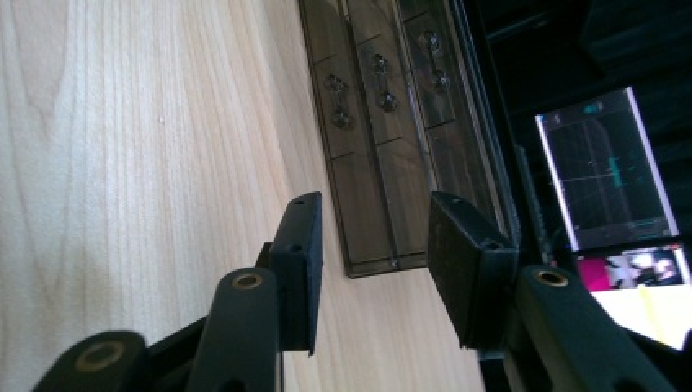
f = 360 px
Find the real distance, not the image one, between the lit screen at <609, 164> and the spot at <643, 146>. Measure in inches. Write numbers in words. If something is missing from the image, reply "null".
Five inches.
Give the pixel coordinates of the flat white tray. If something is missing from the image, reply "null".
null
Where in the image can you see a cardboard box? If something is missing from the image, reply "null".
null
